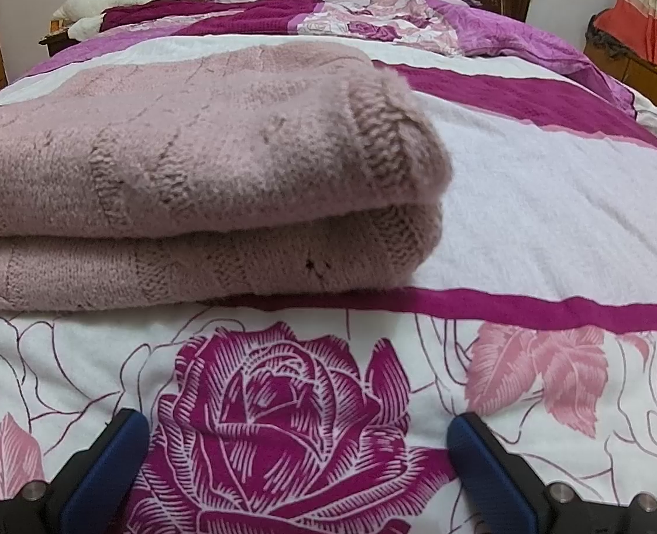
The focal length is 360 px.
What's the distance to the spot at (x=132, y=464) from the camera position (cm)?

7.8 centimetres

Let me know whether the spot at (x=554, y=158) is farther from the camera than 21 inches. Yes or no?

no

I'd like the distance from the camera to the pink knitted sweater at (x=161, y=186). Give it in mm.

90 millimetres

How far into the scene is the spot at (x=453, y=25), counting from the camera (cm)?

54.3 centimetres

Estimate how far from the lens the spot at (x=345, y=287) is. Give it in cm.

11.8 centimetres

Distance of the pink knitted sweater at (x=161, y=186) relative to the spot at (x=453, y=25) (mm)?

695 millimetres

